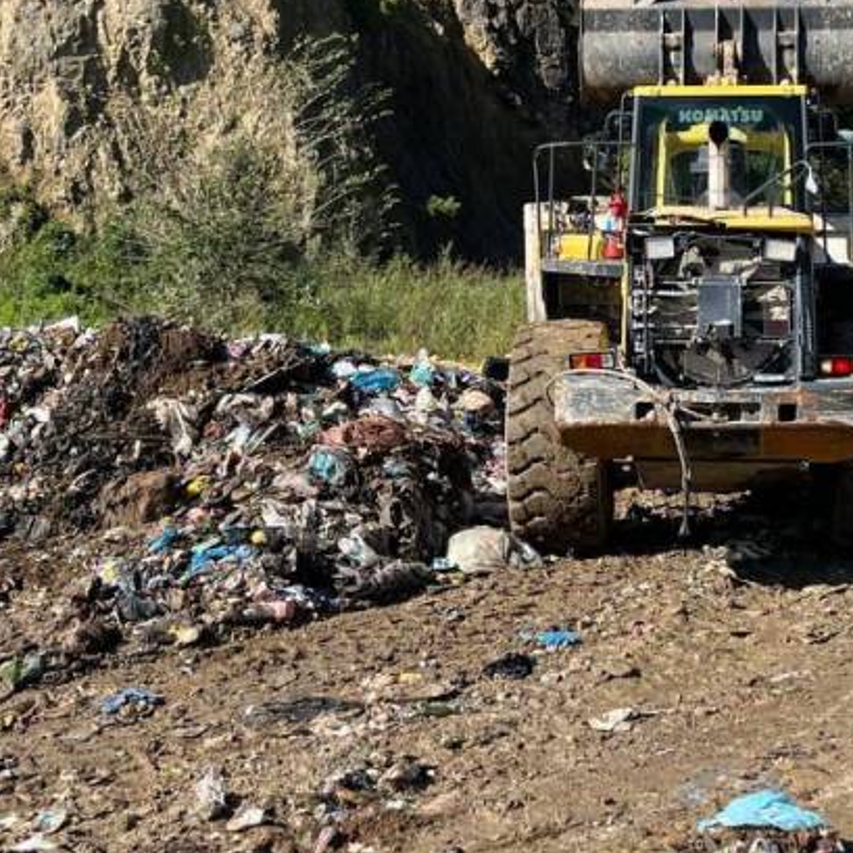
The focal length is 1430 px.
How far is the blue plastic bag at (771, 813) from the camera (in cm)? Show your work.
Edge pixels: (700, 821), (827, 826)
Real size ≈ 37.8 cm
Size in pixels = √((827 - 700)² + (826 - 821)²) = 127 px
Depth = focal length × real size / size in pixels = 1430 × 37.8 / 127 = 425.6 cm
